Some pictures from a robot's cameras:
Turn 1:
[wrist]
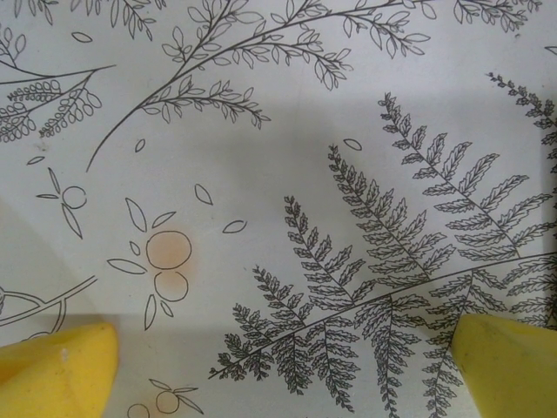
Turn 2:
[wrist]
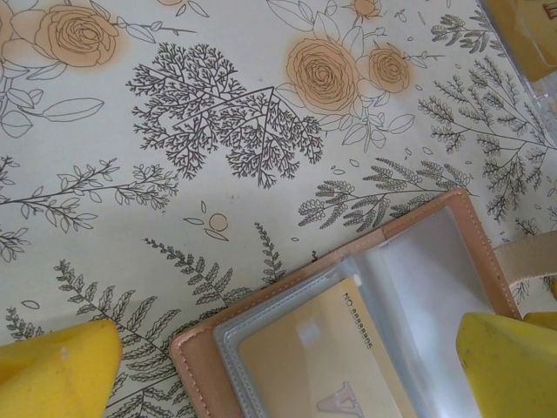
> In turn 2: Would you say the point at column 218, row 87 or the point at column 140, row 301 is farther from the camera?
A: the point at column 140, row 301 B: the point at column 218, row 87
B: the point at column 218, row 87
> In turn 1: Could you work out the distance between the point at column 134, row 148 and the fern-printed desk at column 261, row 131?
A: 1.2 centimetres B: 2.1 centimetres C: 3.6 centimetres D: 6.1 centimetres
C: 3.6 centimetres
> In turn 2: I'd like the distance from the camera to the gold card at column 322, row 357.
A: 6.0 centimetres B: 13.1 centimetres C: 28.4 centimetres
B: 13.1 centimetres
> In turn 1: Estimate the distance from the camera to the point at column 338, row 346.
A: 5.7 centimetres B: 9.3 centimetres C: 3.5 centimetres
B: 9.3 centimetres
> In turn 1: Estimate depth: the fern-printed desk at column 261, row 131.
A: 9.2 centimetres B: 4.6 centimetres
A: 9.2 centimetres
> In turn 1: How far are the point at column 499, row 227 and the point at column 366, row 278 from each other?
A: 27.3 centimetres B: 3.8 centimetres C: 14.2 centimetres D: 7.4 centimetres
B: 3.8 centimetres
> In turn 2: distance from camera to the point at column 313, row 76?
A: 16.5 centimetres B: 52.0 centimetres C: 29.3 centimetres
A: 16.5 centimetres
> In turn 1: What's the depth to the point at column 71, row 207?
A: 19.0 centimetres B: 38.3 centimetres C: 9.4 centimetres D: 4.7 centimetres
C: 9.4 centimetres
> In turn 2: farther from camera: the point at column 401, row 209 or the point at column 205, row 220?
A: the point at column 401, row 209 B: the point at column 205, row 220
A: the point at column 401, row 209
